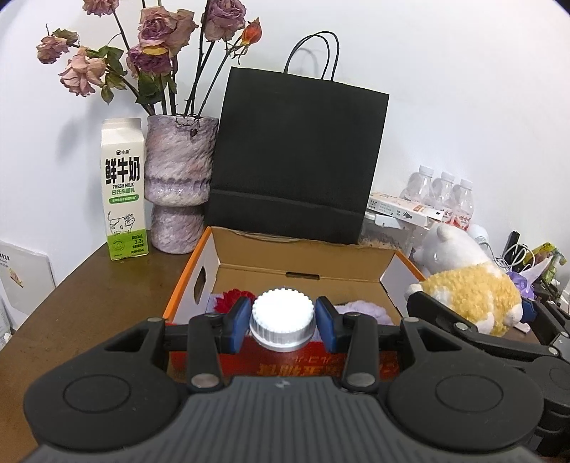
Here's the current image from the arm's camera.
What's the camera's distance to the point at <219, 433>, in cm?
4.1 cm
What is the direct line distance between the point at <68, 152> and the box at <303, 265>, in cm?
61.2 cm
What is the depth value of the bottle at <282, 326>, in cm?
12.7 cm
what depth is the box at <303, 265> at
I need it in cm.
44.4 cm
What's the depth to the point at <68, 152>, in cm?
46.5 cm
